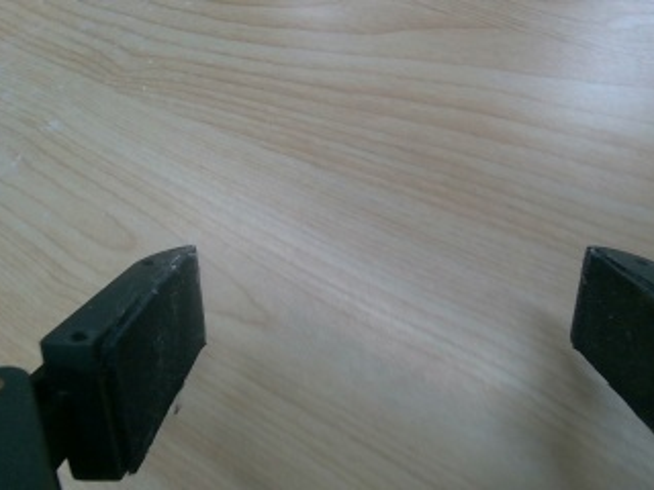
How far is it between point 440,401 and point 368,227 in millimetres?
50

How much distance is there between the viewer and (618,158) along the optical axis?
12.7 cm

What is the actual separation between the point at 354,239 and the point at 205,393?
0.182 feet

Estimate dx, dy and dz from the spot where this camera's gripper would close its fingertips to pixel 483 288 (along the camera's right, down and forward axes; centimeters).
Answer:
(2.5, 0.5, 0.2)

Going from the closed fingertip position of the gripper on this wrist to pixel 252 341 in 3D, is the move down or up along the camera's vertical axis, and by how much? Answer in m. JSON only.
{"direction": "down", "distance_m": 0.019}

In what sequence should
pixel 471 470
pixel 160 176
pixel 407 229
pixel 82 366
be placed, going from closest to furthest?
pixel 82 366 < pixel 471 470 < pixel 407 229 < pixel 160 176

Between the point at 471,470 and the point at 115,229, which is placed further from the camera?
the point at 115,229

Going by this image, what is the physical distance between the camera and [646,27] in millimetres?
151

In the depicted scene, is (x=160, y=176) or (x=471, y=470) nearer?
(x=471, y=470)

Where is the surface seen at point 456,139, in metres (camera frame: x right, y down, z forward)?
(0.041, -0.033, 0.138)

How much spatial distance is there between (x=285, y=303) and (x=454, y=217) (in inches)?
2.09

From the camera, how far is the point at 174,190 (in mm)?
143

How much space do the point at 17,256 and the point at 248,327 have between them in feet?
0.26

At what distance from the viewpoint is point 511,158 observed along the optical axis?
0.13 meters

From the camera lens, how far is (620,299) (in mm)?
75

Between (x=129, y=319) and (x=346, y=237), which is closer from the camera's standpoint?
(x=129, y=319)

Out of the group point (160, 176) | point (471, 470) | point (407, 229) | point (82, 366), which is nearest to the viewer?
point (82, 366)

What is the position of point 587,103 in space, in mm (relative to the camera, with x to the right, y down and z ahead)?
(84, -46, 138)

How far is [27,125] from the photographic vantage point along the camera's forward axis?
16.8 centimetres

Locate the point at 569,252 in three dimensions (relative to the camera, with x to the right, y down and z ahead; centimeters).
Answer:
(6.5, 0.2, 11.5)

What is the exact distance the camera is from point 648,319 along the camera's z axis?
0.07m

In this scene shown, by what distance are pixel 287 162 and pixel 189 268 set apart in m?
0.06

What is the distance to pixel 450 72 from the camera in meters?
0.15

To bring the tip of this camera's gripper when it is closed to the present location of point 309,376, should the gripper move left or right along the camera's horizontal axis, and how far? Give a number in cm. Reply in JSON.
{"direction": "left", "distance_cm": 2.0}

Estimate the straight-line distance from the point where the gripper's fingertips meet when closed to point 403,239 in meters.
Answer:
0.01

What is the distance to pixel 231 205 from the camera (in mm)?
137

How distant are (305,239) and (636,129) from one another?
10.7cm
